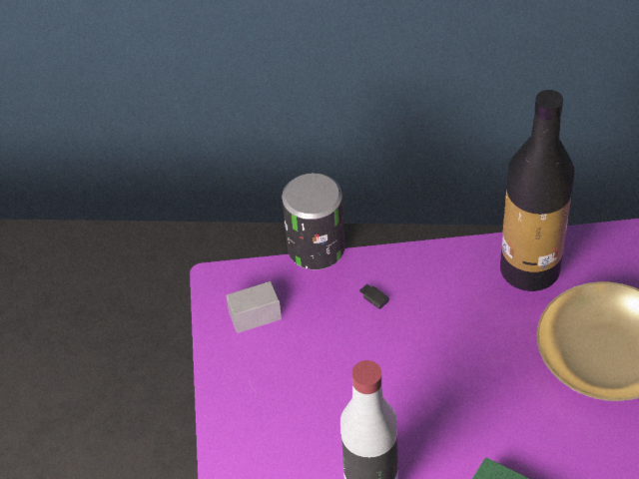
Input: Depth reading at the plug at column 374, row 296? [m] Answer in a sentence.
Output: The plug at column 374, row 296 sits about 1.71 metres away.
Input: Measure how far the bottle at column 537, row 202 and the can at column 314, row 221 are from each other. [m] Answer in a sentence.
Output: That's roughly 0.27 metres.
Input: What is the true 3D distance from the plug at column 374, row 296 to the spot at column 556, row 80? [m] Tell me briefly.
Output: Straight line: 0.50 metres.
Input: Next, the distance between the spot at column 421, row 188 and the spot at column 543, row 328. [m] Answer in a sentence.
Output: That's roughly 0.60 metres.
